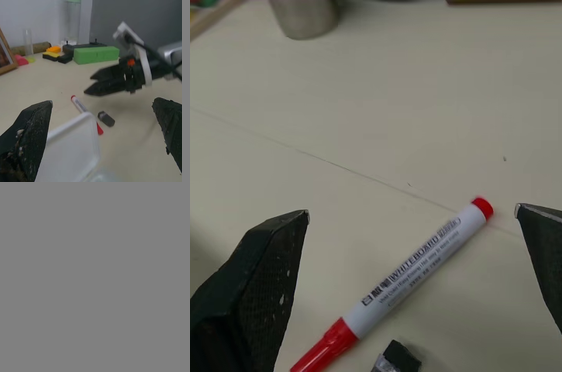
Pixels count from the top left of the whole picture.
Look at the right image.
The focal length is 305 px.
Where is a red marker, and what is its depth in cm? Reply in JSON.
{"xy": [411, 279], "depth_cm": 16.5}
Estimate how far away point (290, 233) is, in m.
0.085
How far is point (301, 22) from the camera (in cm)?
34.5
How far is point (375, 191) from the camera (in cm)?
21.6
